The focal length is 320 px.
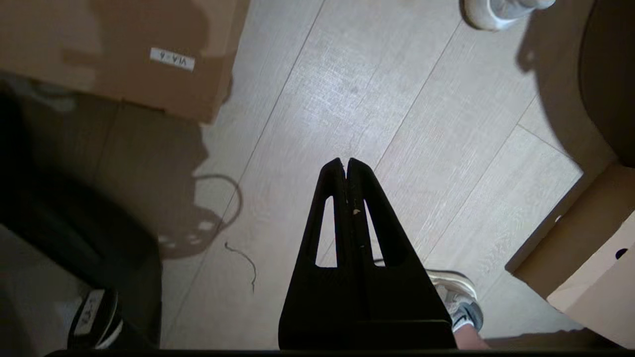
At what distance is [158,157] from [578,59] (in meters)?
0.673

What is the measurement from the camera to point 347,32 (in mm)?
447

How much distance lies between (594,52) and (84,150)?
2.605ft

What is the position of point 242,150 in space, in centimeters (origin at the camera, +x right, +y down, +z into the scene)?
(-11.5, -4.4, 48.3)

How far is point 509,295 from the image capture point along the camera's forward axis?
66.2cm

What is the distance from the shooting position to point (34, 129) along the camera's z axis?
17.42 inches

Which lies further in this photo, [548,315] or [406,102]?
[548,315]

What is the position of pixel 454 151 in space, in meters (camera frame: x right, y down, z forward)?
(0.227, -0.046, 0.535)

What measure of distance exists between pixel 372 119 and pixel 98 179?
1.391ft

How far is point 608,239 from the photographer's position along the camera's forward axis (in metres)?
0.522

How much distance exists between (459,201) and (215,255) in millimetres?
437

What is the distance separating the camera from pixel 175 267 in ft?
1.776

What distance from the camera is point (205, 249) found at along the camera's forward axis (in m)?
0.536

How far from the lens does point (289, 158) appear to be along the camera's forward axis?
0.498 meters

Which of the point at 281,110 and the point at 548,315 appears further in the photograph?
the point at 548,315

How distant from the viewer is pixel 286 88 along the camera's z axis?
1.502 feet

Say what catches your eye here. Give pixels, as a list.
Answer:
- shoebox [119,54]
